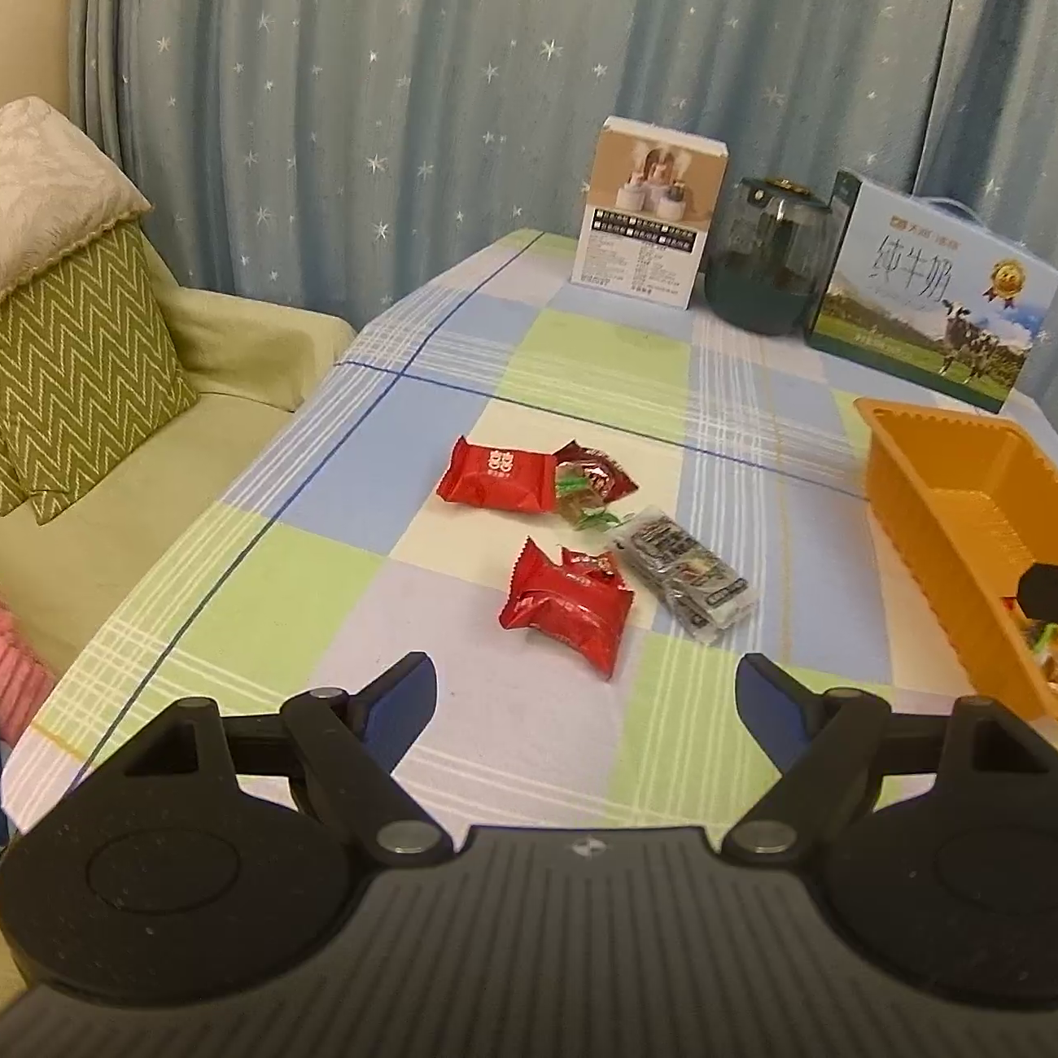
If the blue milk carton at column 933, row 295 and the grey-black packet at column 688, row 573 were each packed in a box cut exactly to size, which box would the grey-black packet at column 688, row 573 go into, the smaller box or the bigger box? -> the smaller box
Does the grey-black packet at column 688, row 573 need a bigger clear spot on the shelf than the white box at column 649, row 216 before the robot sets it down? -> no
